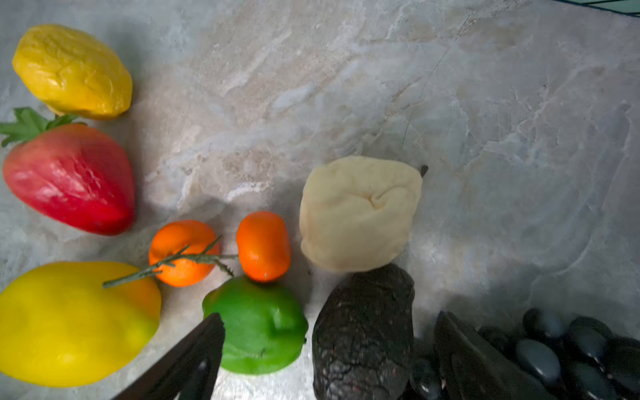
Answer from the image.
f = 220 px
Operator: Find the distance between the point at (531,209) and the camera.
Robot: around 16.9 centimetres
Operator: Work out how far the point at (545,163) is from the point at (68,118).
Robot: around 35.2 centimetres
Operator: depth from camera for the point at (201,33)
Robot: around 19.4 centimetres
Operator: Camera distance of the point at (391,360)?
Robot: around 11.4 centimetres
